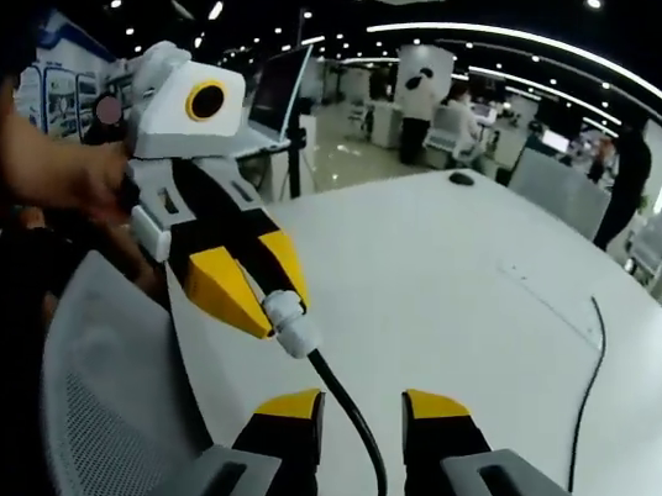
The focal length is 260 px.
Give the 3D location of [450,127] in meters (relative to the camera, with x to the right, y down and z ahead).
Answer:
(1.292, -1.374, 2.481)

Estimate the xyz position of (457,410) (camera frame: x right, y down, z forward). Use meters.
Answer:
(0.044, 0.058, 0.072)

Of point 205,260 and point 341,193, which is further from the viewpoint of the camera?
point 341,193

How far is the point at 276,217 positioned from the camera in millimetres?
576

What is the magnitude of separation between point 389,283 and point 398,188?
43.1 cm

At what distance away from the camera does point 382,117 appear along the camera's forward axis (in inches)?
145.57

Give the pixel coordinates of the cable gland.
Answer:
(293, 325)

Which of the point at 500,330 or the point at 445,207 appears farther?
the point at 445,207

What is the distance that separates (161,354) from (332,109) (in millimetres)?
5664

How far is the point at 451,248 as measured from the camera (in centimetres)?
51.1

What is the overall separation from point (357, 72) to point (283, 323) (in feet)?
20.142

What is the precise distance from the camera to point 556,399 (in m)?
0.220

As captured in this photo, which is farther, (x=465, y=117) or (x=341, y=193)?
(x=465, y=117)

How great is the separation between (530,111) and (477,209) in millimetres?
5449

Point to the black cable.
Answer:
(364, 433)

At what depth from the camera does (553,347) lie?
29.6 centimetres

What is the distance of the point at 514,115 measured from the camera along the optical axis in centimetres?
394.5

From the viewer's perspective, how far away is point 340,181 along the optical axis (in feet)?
9.046

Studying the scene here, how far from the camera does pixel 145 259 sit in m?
0.686
